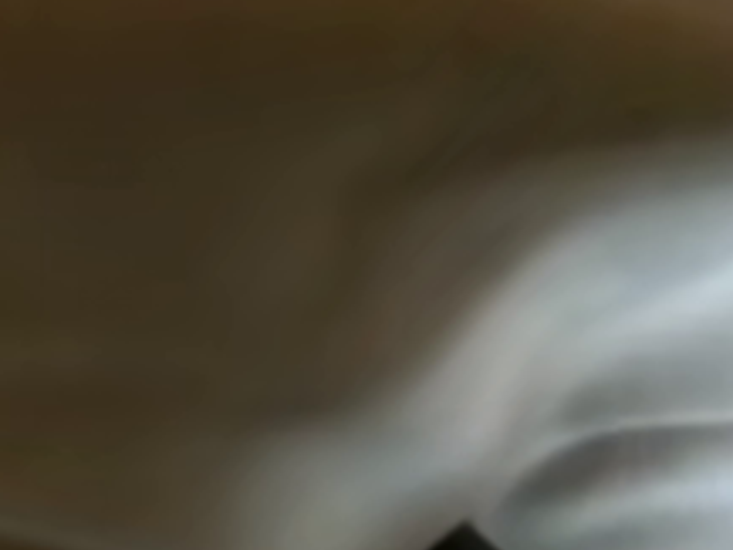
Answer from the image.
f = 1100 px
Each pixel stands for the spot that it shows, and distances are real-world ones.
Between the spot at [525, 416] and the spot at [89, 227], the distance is 5 cm.
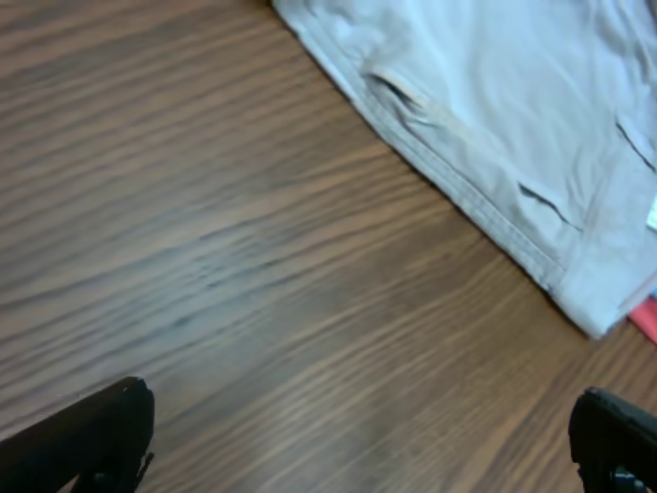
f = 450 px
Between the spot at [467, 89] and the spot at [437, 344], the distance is 15 cm.
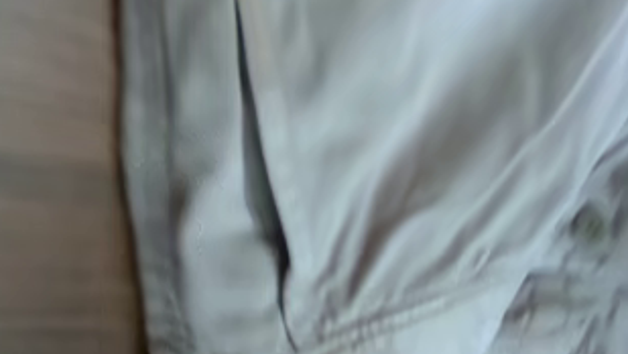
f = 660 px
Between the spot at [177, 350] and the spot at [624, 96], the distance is 19 cm.
